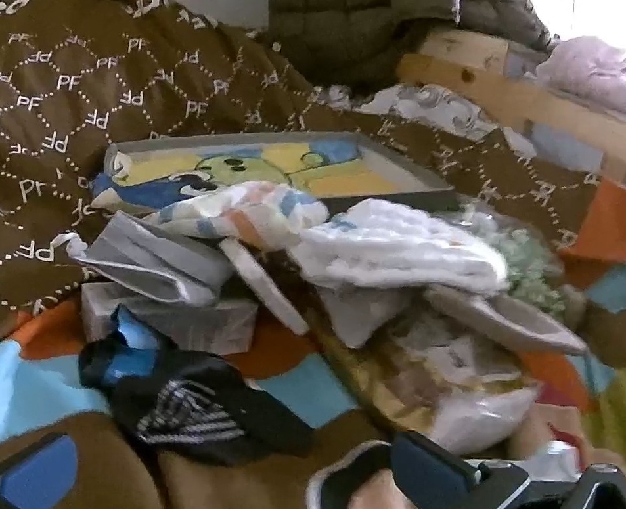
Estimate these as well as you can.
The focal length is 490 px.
range the flat cartoon-print box at (x=295, y=170) to the white quilted cloth at (x=400, y=252):
0.373 meters
range the brown quilt at (x=19, y=127) to the black striped sock at (x=196, y=410):
0.485 meters
range pixel (x=401, y=66) to pixel (x=141, y=83):
0.525 meters
range pixel (x=466, y=2) to pixel (x=192, y=205):
0.854 meters
range pixel (x=63, y=200) to pixel (x=17, y=428):
0.290 meters
